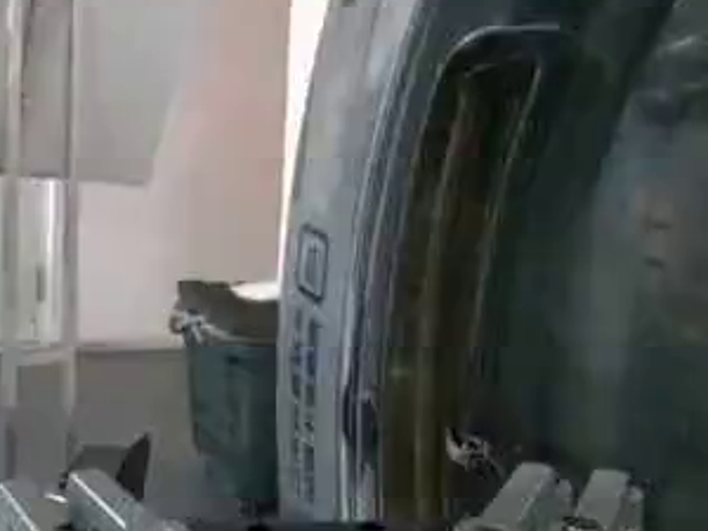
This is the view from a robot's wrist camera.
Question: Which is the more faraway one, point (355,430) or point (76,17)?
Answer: point (76,17)

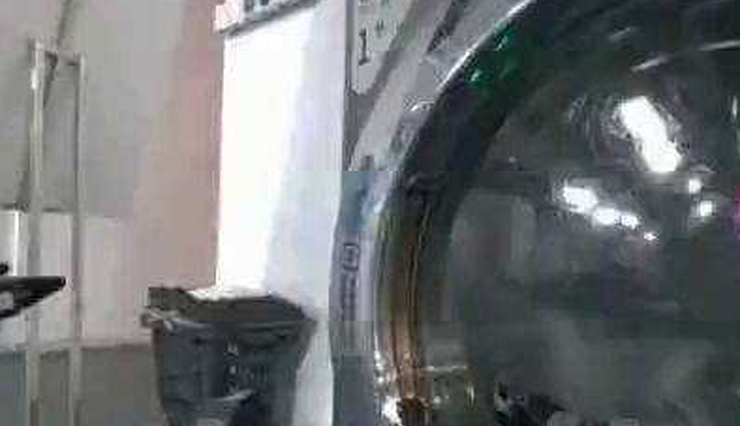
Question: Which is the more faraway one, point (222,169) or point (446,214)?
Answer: point (222,169)

